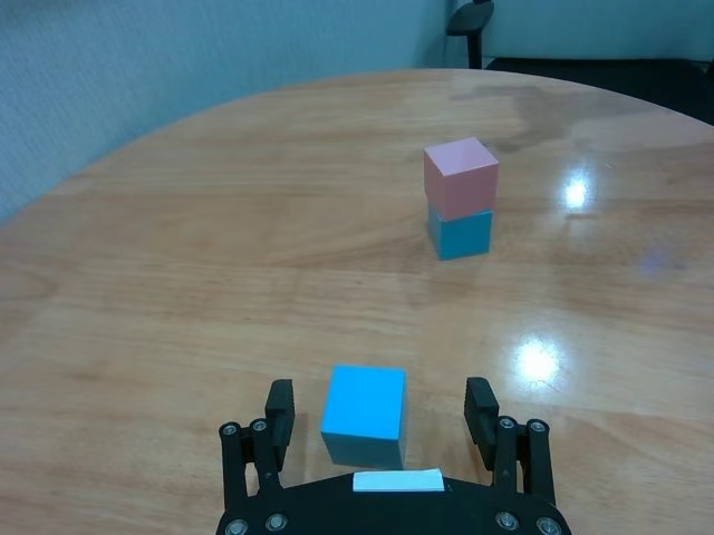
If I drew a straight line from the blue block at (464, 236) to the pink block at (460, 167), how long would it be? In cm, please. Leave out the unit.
4.4

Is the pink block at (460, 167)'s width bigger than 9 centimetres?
no

